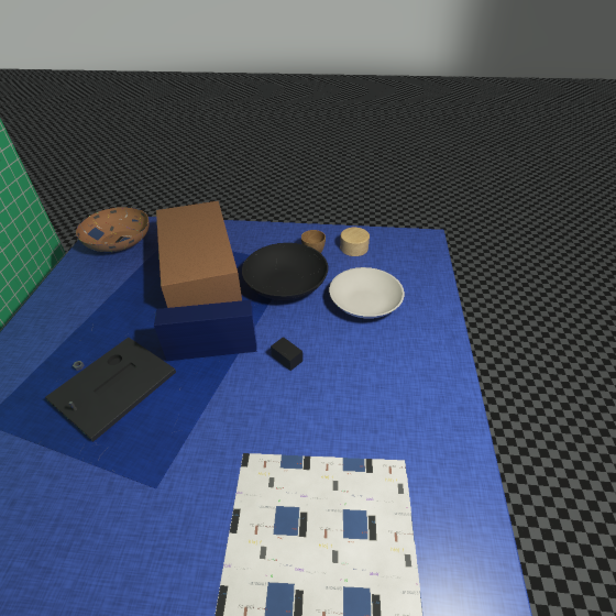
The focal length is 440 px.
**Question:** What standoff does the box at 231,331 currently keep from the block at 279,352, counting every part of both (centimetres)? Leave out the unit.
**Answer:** 2.5

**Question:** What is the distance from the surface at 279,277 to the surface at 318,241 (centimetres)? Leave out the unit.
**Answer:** 12.9

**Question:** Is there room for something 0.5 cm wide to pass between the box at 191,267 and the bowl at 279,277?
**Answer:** yes

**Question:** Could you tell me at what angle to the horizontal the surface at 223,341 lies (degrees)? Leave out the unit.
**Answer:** 90

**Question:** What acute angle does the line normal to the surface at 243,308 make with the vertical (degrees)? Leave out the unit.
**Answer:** 0

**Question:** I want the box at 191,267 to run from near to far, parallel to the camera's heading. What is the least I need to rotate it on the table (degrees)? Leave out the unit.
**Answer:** 15

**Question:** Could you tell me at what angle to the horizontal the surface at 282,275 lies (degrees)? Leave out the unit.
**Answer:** 0

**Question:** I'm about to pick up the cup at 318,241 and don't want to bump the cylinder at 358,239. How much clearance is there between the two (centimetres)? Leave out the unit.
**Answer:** 3.2

